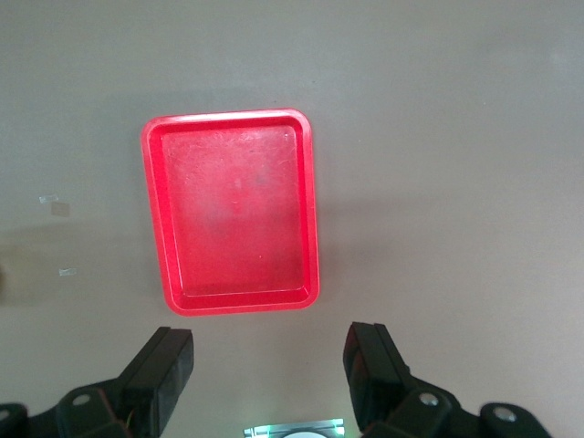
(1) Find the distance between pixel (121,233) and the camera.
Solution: Estimated at 0.606 meters.
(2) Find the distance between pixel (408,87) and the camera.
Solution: Estimated at 0.562 meters.
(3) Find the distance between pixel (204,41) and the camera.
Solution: Estimated at 0.542 meters.
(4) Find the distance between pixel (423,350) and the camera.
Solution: Estimated at 0.667 meters.
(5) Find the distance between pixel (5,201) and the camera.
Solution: Estimated at 0.589 meters.
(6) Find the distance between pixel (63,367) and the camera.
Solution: Estimated at 0.660 meters.
